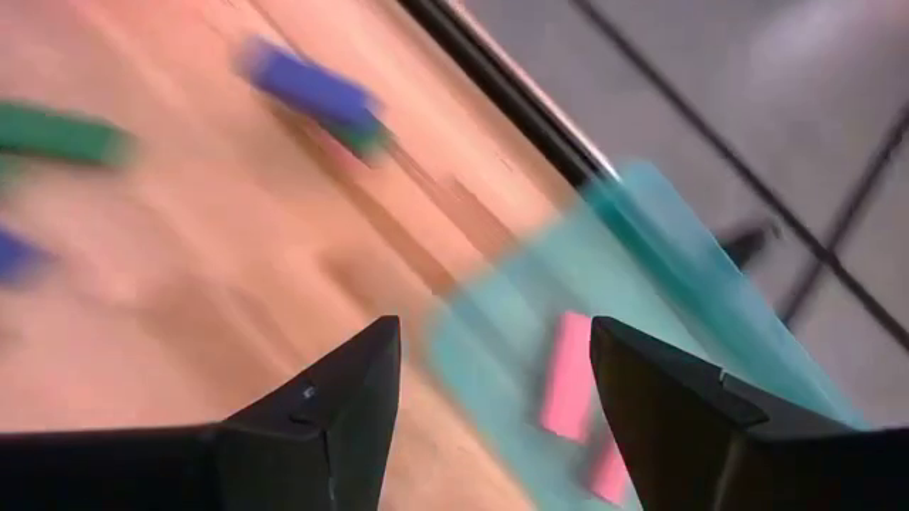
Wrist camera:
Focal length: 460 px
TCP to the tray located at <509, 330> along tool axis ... 7 in
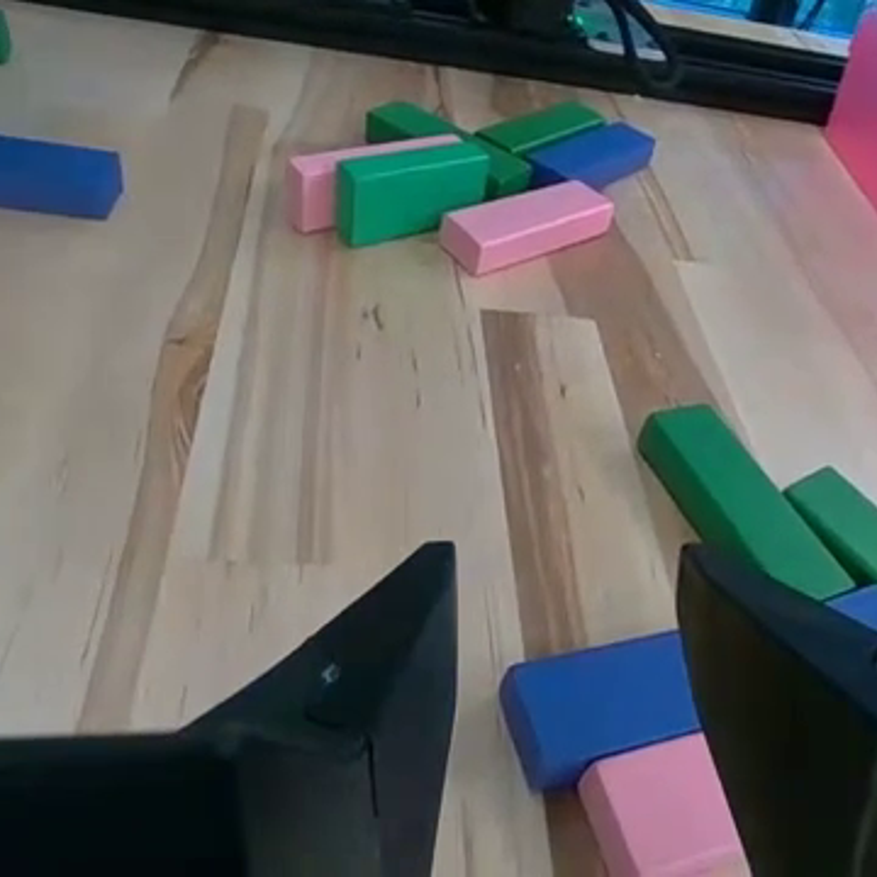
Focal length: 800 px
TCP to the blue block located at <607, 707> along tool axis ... 2 in
